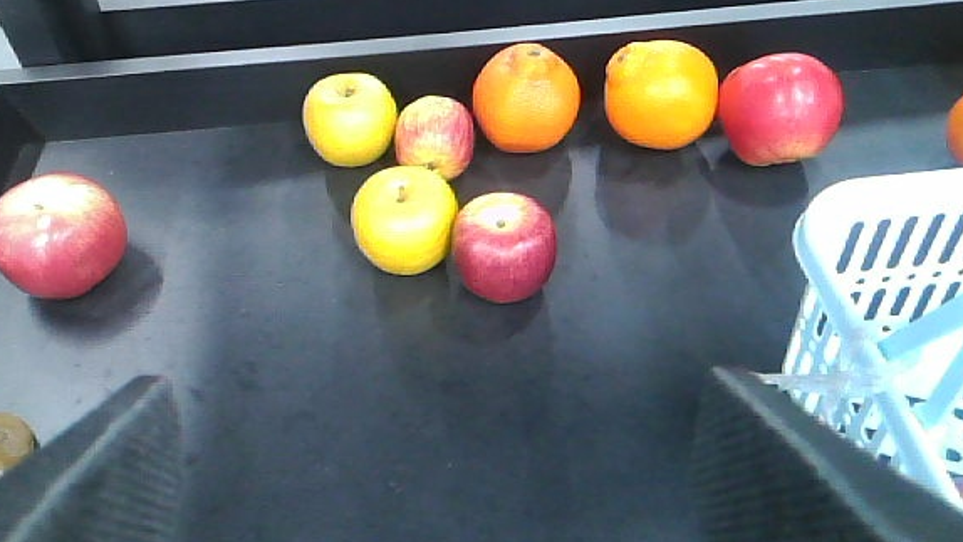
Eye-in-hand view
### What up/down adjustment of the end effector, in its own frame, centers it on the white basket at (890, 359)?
Down by 13.2 cm.

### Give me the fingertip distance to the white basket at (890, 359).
34.0 cm.

